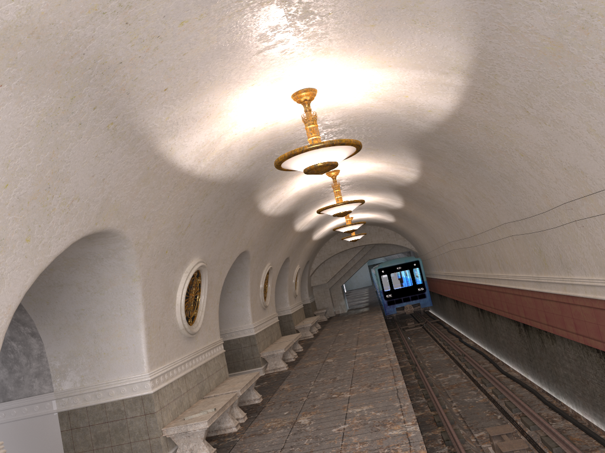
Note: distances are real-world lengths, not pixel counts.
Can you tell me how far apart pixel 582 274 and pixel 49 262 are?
6.08 meters

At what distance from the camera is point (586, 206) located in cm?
571

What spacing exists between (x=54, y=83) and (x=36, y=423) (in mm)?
5083

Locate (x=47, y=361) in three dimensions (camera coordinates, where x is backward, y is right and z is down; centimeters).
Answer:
(-676, -329, 175)

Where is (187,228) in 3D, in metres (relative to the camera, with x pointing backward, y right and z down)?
(-7.36, -1.61, 0.03)

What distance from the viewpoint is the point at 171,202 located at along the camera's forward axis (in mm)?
6383

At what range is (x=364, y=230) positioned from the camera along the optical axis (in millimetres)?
24874

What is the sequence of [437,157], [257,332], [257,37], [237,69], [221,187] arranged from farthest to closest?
[257,332] → [437,157] → [221,187] → [237,69] → [257,37]

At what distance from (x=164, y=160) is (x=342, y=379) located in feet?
19.7

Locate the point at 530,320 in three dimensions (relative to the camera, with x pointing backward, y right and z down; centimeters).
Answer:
(-937, 408, 169)

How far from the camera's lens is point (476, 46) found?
4.48 metres

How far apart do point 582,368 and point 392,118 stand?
15.1 ft

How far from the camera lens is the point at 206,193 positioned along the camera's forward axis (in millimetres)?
7224

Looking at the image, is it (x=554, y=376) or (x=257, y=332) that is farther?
(x=257, y=332)

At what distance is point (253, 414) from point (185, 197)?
3971mm

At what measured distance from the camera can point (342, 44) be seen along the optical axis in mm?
4843

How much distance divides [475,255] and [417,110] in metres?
6.82

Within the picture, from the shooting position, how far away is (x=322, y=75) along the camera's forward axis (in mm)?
5531

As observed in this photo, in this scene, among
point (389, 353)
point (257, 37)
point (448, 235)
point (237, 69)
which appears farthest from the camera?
point (448, 235)

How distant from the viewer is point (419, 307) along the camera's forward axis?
2456 centimetres

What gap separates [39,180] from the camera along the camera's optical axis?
13.0 feet

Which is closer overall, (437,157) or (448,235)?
(437,157)

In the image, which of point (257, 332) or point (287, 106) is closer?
point (287, 106)
